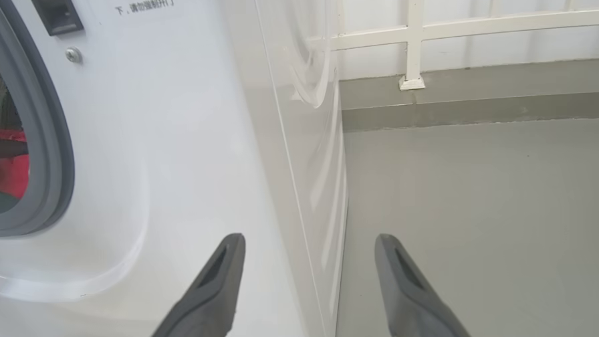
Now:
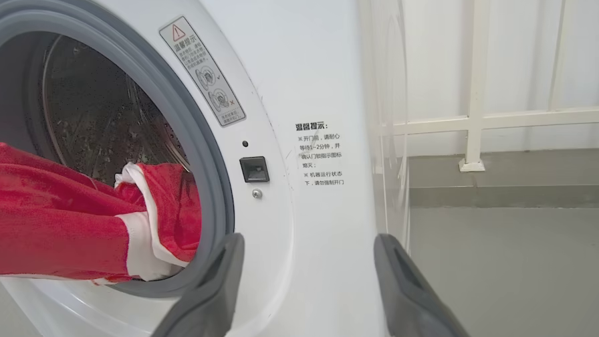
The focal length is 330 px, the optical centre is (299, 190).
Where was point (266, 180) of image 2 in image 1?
[78, 27]
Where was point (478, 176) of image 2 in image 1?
[418, 93]
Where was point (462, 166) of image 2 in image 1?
[402, 84]
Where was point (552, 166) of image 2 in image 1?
[491, 81]
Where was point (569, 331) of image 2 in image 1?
[503, 240]
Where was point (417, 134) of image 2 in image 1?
[355, 51]
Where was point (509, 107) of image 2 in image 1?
[449, 15]
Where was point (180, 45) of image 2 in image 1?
out of view
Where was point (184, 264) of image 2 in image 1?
[24, 186]
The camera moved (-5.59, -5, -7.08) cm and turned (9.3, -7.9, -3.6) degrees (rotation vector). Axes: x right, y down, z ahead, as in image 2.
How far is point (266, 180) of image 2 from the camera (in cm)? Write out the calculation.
In image 1: (78, 27)
Lens distortion: too large to triangulate
Depth by eye ≈ 25.2 cm
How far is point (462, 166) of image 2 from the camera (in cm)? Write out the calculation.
In image 1: (402, 84)
Lens distortion: small
Corrected for the turn = (402, 84) rotated by (-9.3, 7.9, 3.6) degrees = (455, 145)
Disparity in y = 145 − 166 = -21 px
Pixels from centre = 145 − 190 = -45 px
Depth = (focal length × move down − pixels from centre × move ahead) ÷ disparity = (330 × (-5) − (-45) × (-7.08)) ÷ (-21) = (-1650 − 318.6) ÷ (-21) = -1968.6 ÷ (-21) = 93.7 cm
